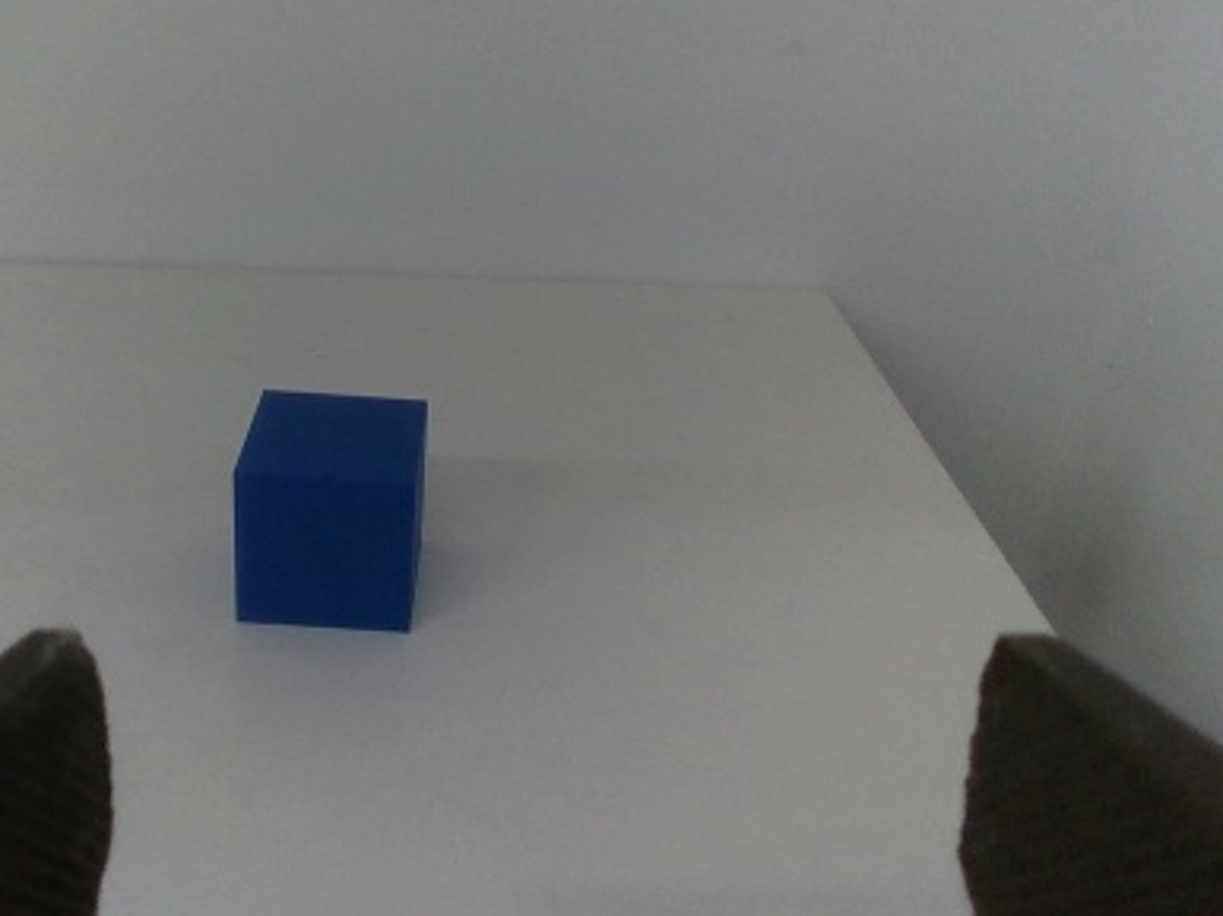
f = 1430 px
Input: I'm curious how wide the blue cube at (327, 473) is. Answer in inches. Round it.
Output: Looks like 2 inches.
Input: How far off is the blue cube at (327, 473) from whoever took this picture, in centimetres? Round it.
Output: That's 39 centimetres.
